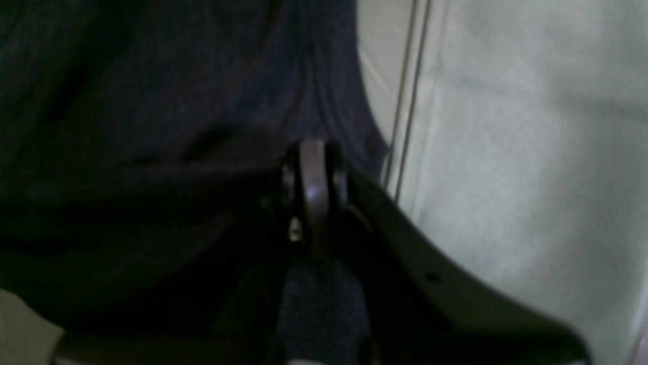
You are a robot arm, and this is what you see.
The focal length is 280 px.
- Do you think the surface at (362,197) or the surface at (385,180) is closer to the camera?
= surface at (362,197)
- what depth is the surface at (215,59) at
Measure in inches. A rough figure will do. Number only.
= 6
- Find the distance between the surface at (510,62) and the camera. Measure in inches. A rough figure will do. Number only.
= 6
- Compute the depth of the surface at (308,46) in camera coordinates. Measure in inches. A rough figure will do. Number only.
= 6
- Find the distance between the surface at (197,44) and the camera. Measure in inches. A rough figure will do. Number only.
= 6
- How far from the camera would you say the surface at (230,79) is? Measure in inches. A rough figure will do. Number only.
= 6
